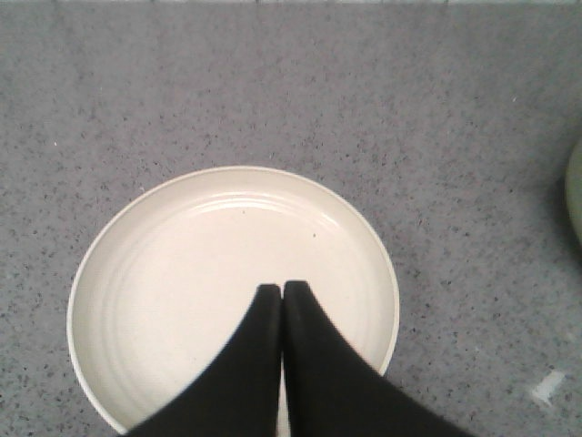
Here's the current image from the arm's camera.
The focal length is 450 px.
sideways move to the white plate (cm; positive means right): -7.2
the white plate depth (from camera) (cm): 30.7
